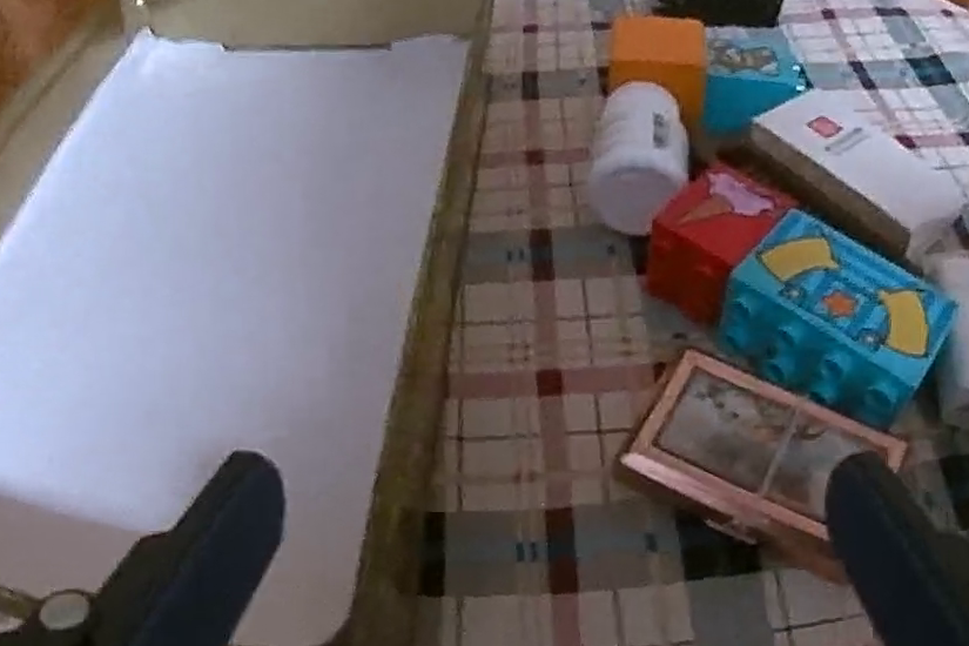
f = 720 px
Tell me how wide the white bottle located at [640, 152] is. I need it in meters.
around 0.032 meters
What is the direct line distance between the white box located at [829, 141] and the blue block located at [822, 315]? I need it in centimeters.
around 9.0 centimeters
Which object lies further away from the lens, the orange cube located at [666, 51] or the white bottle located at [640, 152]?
the orange cube
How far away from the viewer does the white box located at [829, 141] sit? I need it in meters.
around 0.249 meters
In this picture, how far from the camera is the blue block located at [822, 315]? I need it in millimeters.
around 189 millimeters
